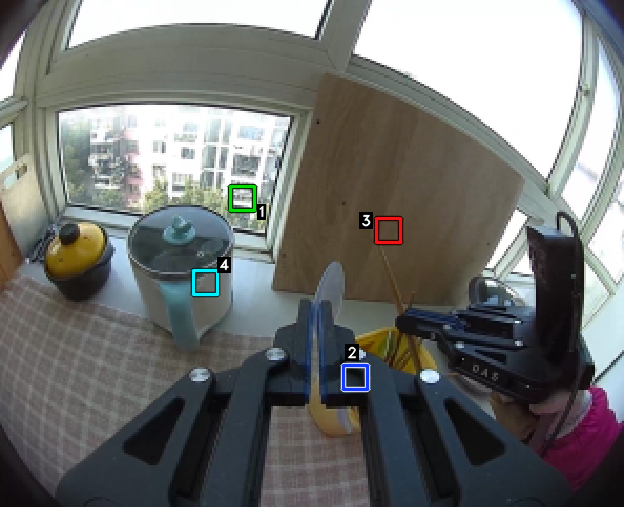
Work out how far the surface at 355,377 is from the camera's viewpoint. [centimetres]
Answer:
7.2 centimeters
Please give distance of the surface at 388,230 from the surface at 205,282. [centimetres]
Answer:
33.6 centimeters
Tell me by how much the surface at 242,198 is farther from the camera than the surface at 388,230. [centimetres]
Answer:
6.8 centimeters
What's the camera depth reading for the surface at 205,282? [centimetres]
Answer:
28.9 centimeters
